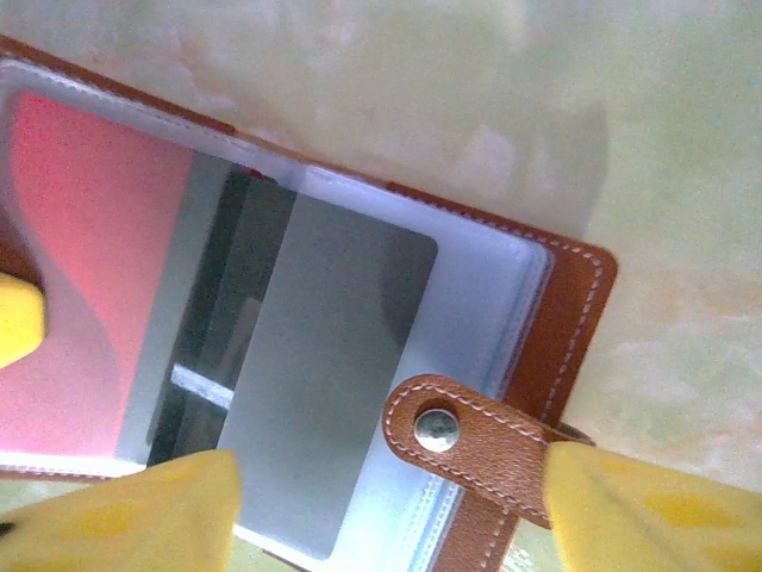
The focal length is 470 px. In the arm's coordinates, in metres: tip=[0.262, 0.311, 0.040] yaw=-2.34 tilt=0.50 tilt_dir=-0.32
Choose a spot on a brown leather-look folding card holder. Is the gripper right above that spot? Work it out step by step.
Brown leather-look folding card holder: at (250, 294)
Going straight down, the gripper lands at: (398, 459)
Gap right in the picture ≈ -0.036 m
Gap up in the picture ≈ 0.036 m
Picture right, in the arm's axes = (cos(yaw), sin(yaw)) = (cos(-2.34), sin(-2.34)) = (-0.696, -0.718)
Picture up, in the arm's axes = (-sin(yaw), cos(yaw)) = (0.718, -0.696)
Move = gap right × picture right + gap up × picture up = -0.036 × (-0.696, -0.718) + 0.036 × (0.718, -0.696) = (0.051, 0.001) m
New position = tip + move = (0.262, 0.311) + (0.051, 0.001) = (0.313, 0.312) m
Distance to move = √(0.051² + 0.001²) = 0.051 m
Lined up (within 0.02 m)? 0.051 ≥ 0.02, so no
